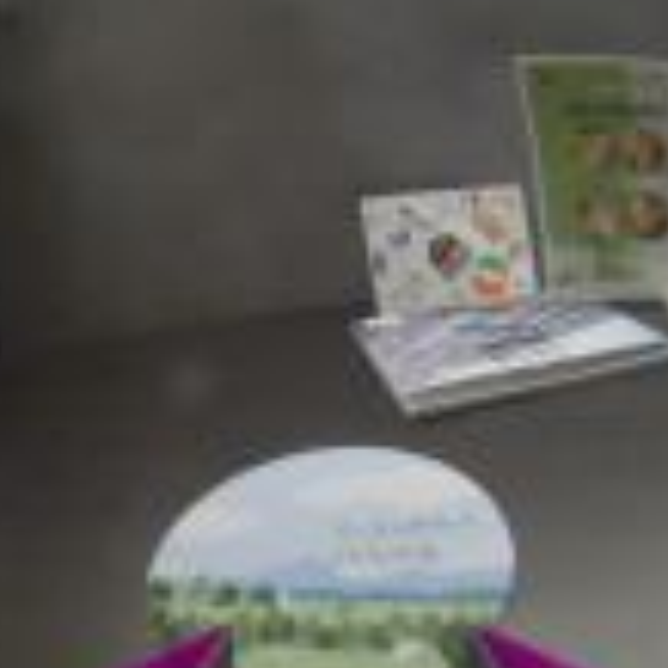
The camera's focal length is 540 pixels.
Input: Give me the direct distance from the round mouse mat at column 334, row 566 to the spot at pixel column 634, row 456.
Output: The spot at pixel column 634, row 456 lies at a distance from the round mouse mat at column 334, row 566 of about 230 millimeters.
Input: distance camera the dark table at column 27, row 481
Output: The z-distance from the camera to the dark table at column 27, row 481 is 438 millimeters.
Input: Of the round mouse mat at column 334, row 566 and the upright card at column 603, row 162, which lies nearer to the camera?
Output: Of the round mouse mat at column 334, row 566 and the upright card at column 603, row 162, the shallower in depth is the round mouse mat.
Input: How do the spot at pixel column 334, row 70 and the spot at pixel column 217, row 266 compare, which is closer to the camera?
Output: Measured from the camera, the closer of the spot at pixel column 334, row 70 and the spot at pixel column 217, row 266 is the spot at pixel column 334, row 70.
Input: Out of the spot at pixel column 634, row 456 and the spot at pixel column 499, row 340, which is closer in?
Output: Comparing how far the spot at pixel column 634, row 456 and the spot at pixel column 499, row 340 are from the camera, the nearer is the spot at pixel column 634, row 456.
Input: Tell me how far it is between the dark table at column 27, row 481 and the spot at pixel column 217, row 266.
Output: The 3D distance between the dark table at column 27, row 481 and the spot at pixel column 217, row 266 comes to 418 millimeters.
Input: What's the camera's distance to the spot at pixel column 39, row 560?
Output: The spot at pixel column 39, row 560 has a depth from the camera of 323 millimeters.
